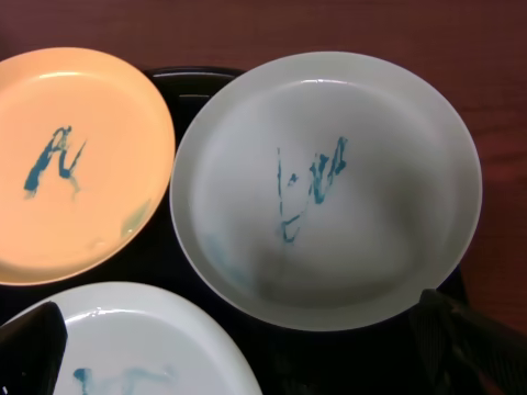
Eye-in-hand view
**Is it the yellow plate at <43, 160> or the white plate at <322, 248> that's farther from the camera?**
yellow plate

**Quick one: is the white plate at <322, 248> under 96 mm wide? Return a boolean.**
false

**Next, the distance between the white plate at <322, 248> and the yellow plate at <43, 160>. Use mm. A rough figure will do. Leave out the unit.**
207

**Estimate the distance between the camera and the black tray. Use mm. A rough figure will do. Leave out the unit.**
196

